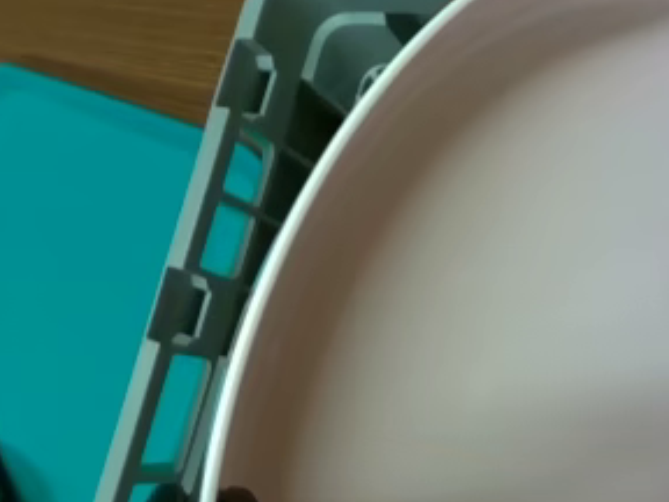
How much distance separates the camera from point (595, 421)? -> About 14.1 cm.
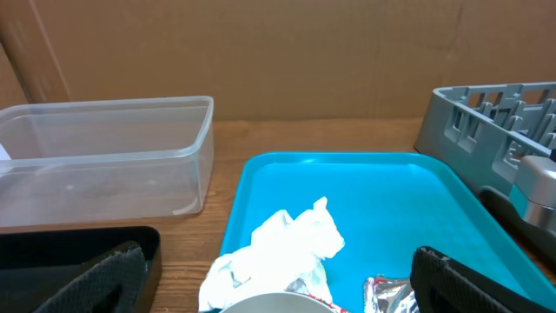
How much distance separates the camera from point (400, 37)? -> About 54.4 cm.
